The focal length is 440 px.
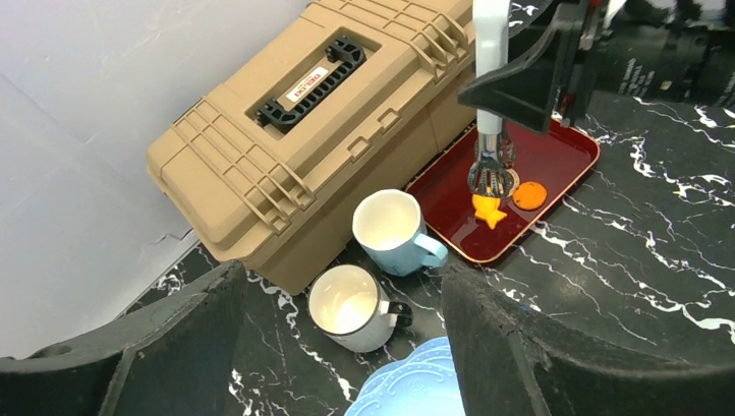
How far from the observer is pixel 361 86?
493 millimetres

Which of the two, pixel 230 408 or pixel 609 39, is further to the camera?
pixel 230 408

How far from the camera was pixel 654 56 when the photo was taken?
0.285 metres

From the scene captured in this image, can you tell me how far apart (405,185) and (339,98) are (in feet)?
0.674

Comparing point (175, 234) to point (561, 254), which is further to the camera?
point (175, 234)

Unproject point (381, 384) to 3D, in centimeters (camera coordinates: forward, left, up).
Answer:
(32.3, -1.0, -13.1)

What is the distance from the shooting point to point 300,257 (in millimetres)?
567

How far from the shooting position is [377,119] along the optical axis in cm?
50.4

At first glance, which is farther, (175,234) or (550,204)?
(175,234)

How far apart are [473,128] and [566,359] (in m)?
0.641

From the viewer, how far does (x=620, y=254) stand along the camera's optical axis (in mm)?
536

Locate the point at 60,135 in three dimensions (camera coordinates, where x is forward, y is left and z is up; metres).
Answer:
(0.544, 0.393, 0.093)

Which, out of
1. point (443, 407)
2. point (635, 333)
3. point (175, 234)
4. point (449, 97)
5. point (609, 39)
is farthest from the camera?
point (175, 234)

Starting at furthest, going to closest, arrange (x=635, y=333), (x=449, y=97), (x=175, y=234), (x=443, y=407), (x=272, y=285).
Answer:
(x=175, y=234) > (x=272, y=285) > (x=449, y=97) > (x=635, y=333) > (x=443, y=407)

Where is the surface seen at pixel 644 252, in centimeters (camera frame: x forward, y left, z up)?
(53.1, -32.9, -5.3)

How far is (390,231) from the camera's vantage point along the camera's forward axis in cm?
52.2

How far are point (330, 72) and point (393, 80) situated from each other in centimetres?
7.7

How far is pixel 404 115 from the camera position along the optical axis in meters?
0.519

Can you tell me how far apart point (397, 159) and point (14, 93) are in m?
0.466

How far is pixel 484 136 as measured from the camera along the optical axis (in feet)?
1.349

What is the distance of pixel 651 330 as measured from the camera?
1.599 ft

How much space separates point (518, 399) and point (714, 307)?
20.96 inches

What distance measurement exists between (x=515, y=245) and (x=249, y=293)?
385 millimetres
